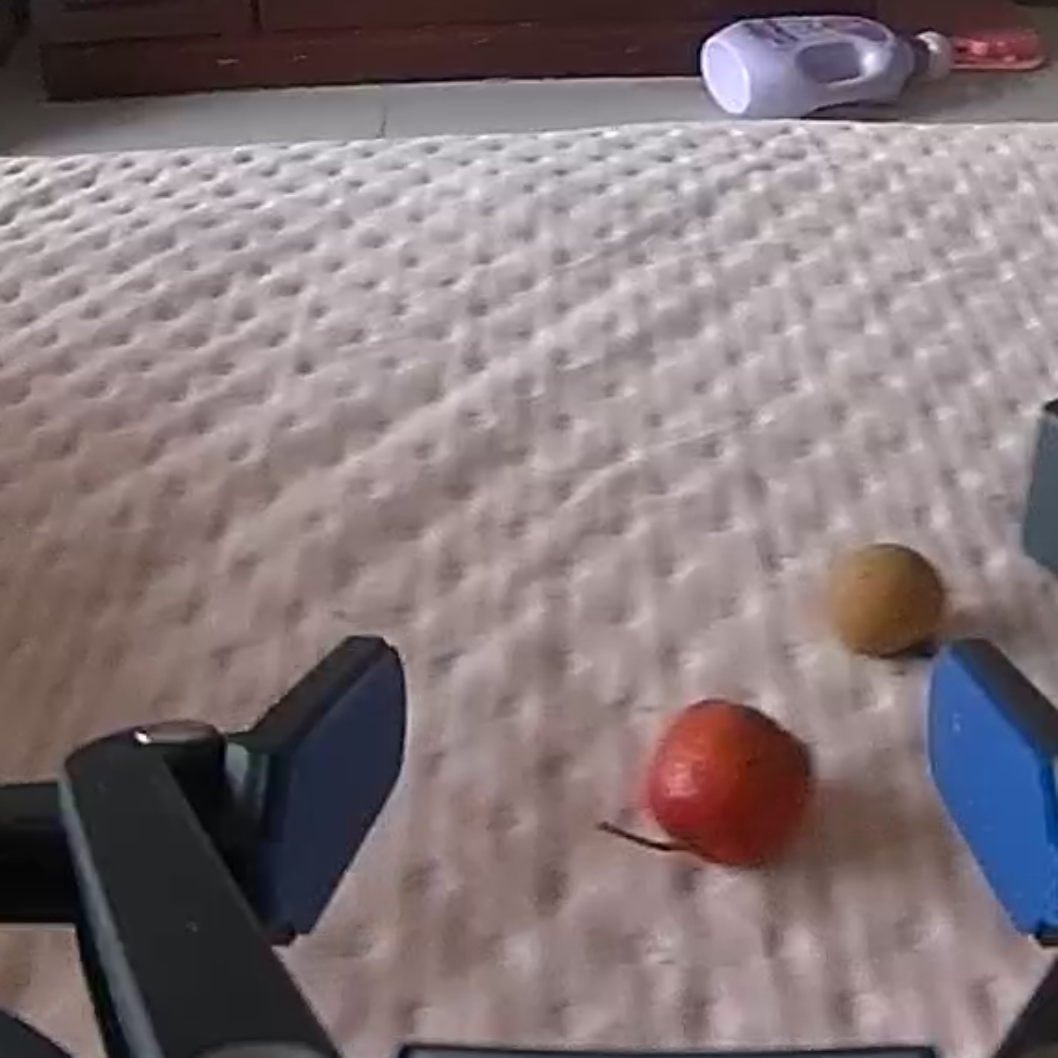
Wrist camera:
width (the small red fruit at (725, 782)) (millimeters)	32
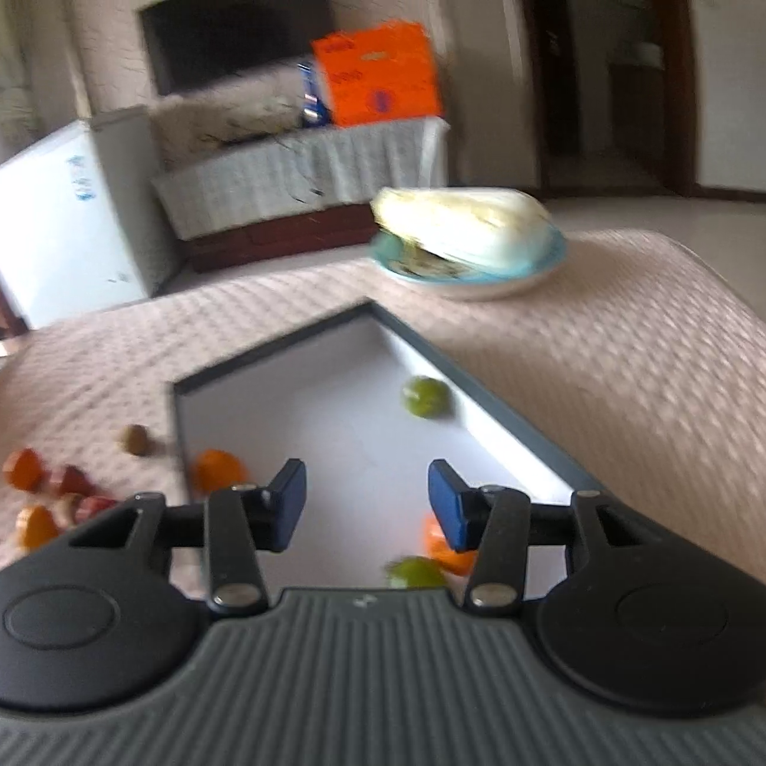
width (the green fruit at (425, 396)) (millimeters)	33
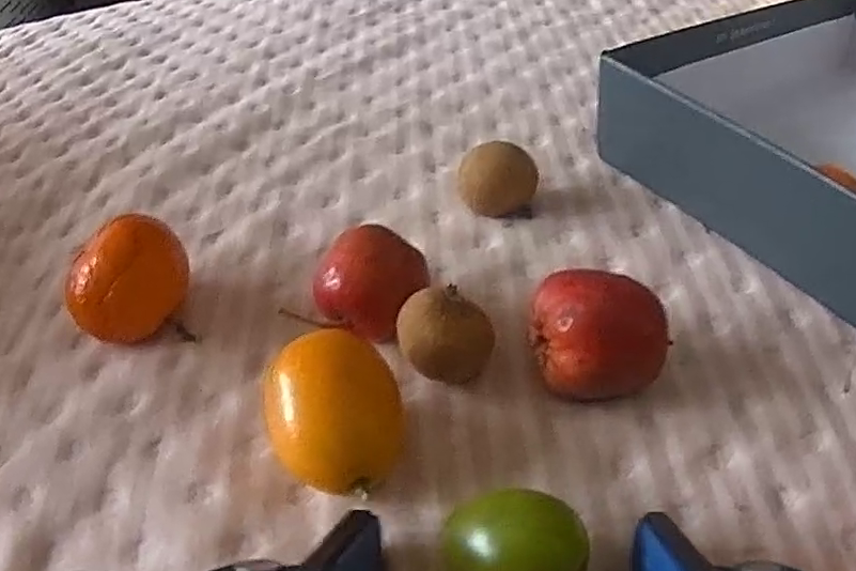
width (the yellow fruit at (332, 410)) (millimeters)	31
